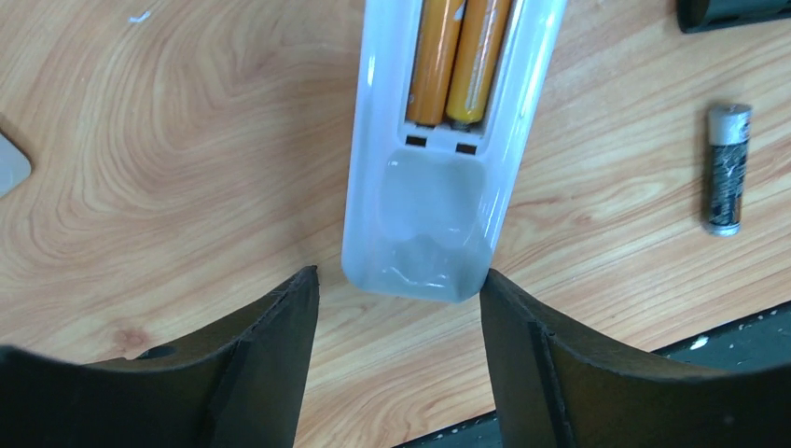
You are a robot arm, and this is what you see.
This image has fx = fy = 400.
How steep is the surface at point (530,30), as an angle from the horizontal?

about 3°

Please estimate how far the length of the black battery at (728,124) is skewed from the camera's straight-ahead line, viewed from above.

about 20°

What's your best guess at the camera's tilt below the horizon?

about 63°

